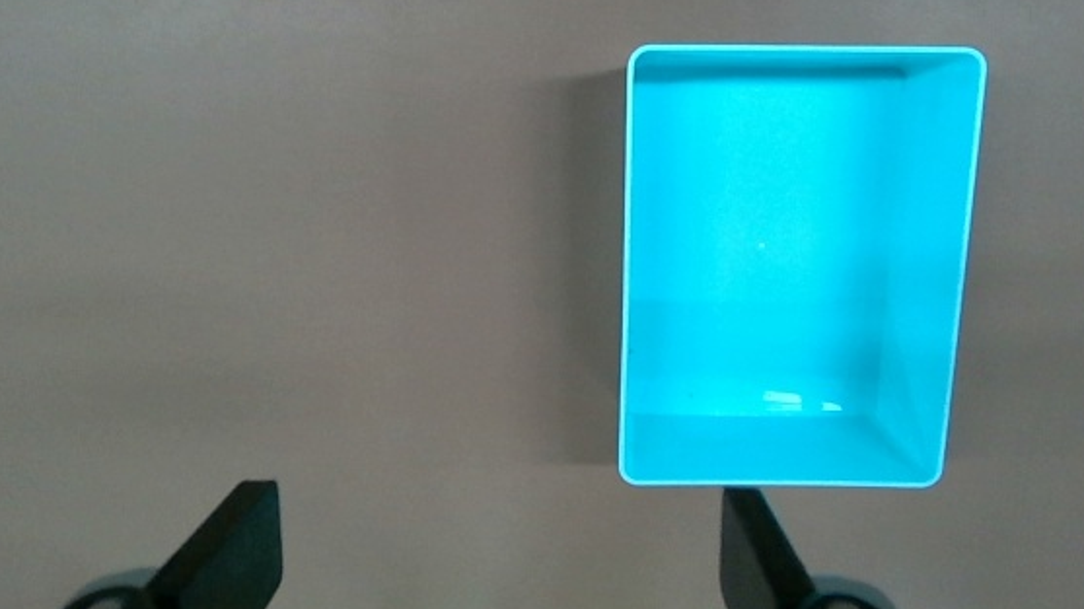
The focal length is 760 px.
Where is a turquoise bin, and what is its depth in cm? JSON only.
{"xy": [800, 176], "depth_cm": 59.6}
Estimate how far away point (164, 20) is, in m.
0.58
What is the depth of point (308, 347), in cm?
62.8
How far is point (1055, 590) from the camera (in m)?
0.66
